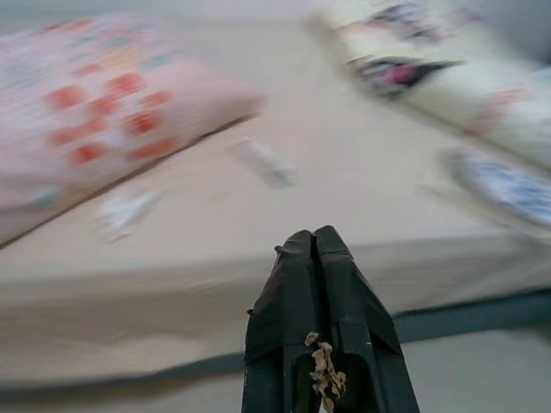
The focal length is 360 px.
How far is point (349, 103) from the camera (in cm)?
77.4
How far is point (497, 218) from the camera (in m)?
0.55
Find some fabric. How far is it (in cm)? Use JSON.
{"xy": [431, 55], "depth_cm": 76.0}
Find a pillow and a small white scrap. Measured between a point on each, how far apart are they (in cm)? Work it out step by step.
Pillow: at (104, 95), depth ≈ 48.5 cm
Small white scrap: at (125, 206), depth ≈ 50.3 cm
Difference in the image plane ≈ 15.5 cm
Depth difference = 50.3 - 48.5 = 1.8 cm
Total distance = sqrt(difference in the image plane^2 + depth difference^2) = sqrt(15.5^2 + 1.8^2) = 15.6 cm
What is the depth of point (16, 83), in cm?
45.1
